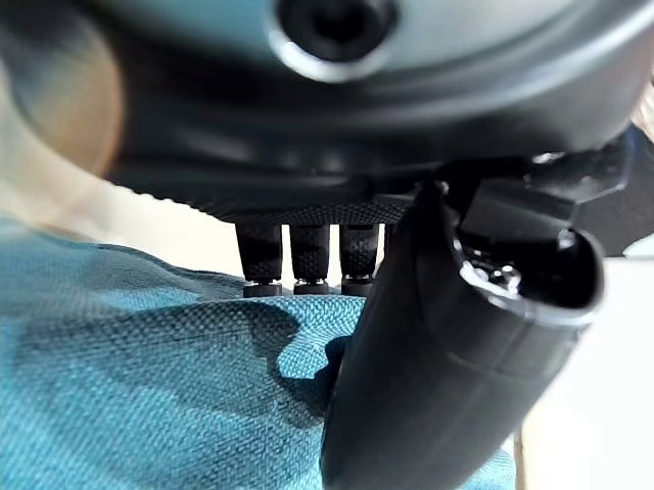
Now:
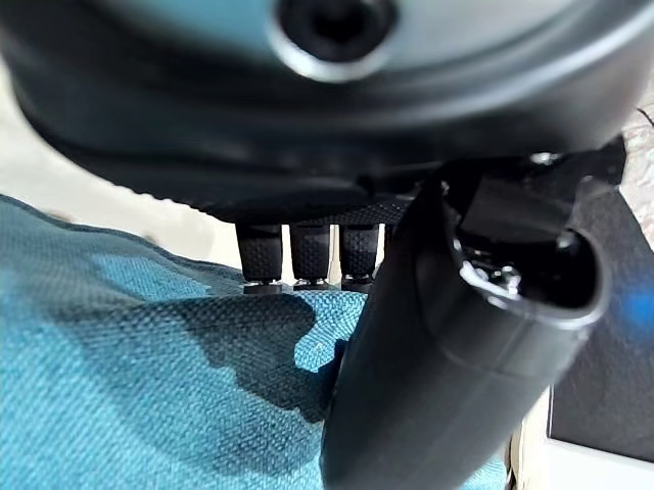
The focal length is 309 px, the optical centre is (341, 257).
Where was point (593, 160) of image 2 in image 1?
on the gripper
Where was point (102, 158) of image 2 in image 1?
on the gripper
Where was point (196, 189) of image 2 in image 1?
on the gripper
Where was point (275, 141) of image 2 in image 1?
on the gripper
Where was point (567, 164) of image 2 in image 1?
on the gripper
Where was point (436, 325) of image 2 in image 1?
on the gripper
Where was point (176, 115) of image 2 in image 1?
on the gripper
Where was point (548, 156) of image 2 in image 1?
on the gripper
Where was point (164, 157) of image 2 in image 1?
on the gripper
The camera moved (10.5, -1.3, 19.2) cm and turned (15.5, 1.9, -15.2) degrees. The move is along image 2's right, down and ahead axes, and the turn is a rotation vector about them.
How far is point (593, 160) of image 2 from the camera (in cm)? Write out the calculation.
Match in image 1: it moves with the camera, so can't triangulate
Depth: about 7.1 cm
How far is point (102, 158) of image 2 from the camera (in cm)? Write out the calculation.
Match in image 1: it moves with the camera, so can't triangulate
Depth: about 7.5 cm
